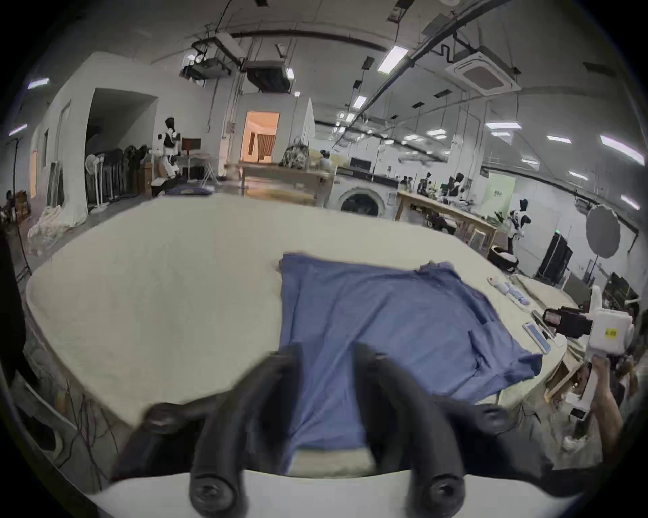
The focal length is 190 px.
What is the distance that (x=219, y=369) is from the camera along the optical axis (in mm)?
217

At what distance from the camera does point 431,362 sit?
0.943 feet

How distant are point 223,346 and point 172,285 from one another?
0.635 ft

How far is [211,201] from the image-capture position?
0.847 m

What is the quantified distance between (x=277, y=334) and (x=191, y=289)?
20.6 cm

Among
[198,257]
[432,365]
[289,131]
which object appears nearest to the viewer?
[432,365]

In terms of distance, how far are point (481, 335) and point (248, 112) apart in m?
7.348

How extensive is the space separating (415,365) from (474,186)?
7.728m

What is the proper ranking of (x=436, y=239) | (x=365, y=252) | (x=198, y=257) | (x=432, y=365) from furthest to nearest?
(x=436, y=239) > (x=365, y=252) > (x=198, y=257) > (x=432, y=365)

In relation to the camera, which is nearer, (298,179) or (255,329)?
(255,329)

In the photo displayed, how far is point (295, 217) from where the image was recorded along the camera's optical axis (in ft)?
2.826

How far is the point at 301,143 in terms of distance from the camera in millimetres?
1617

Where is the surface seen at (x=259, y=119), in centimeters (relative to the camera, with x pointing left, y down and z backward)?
(221.0, -478.5, -521.4)

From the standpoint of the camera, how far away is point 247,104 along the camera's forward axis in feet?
15.259

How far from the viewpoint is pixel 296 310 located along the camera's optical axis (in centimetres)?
35.1

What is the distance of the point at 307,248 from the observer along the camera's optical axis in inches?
23.57

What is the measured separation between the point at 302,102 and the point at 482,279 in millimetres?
6833

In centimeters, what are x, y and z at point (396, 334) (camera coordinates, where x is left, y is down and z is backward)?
(-14.2, 14.7, -34.3)

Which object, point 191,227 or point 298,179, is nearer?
point 191,227

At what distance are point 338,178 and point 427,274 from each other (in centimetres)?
124.5

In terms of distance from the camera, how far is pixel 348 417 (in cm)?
19.9

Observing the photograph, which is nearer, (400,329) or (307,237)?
(400,329)

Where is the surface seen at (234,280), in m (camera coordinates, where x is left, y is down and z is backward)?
(0.196, 0.045, -0.387)
